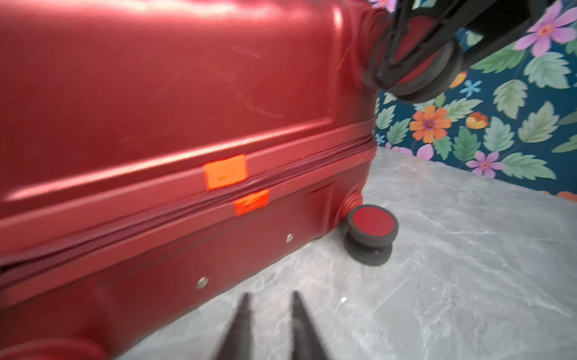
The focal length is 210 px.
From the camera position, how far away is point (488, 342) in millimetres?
193

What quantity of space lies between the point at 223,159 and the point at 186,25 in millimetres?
75

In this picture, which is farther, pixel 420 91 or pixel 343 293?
pixel 343 293

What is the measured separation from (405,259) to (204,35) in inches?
11.79

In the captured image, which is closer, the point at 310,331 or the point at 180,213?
the point at 310,331

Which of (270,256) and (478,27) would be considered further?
(270,256)

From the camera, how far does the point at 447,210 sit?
1.190 feet

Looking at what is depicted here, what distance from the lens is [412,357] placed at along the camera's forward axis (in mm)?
178

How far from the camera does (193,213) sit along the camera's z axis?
0.144 meters

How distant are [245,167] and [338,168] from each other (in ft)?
0.362

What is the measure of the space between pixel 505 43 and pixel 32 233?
0.308 metres

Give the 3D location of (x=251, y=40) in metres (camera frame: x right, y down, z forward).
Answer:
(-0.024, -0.083, 0.132)

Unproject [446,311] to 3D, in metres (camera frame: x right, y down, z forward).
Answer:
(0.155, 0.122, 0.215)

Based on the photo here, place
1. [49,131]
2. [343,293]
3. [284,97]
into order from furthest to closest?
[343,293] → [284,97] → [49,131]

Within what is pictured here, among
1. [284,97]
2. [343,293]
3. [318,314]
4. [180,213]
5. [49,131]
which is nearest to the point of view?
[49,131]

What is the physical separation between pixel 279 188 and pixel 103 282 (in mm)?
138

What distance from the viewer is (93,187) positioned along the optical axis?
0.106 metres

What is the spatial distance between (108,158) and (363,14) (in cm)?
20.7

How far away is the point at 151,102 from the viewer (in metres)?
0.110

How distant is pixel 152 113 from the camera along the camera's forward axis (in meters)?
0.112

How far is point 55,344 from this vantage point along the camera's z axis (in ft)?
0.394

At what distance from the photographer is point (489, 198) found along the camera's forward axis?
0.395 metres

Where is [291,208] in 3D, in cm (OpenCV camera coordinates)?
(0.2, 2.9, 22.0)
